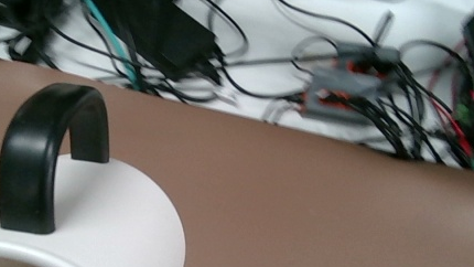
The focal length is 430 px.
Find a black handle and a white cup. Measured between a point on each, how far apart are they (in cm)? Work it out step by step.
Black handle: at (62, 107), depth ~ 13.0 cm
White cup: at (111, 259), depth ~ 13.2 cm
Offset in the image plane ~ 4.9 cm
Depth offset = 13.2 - 13.0 = 0.2 cm
Distance = sqrt(offset in the image plane**2 + depth offset**2) = sqrt(4.9**2 + 0.2**2) = 4.9 cm
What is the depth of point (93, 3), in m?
0.57
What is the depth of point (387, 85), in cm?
57.5
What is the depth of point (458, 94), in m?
0.63
